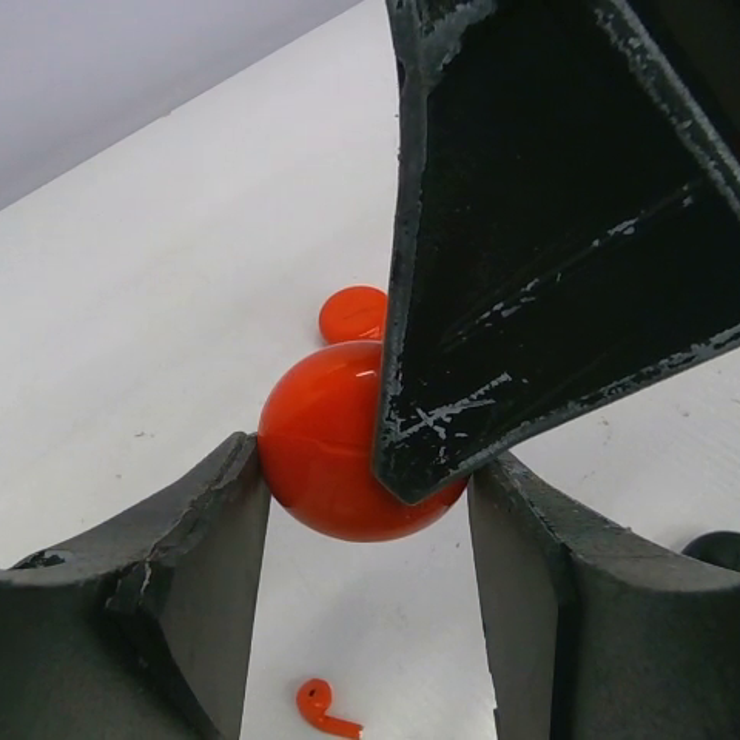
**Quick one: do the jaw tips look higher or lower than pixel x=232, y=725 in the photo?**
In the photo, the jaw tips appear higher than pixel x=232, y=725.

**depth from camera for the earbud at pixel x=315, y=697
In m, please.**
I'd say 0.259m.

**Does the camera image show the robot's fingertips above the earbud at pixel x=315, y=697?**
Yes.

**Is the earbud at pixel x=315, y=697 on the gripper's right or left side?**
Left, that's it.

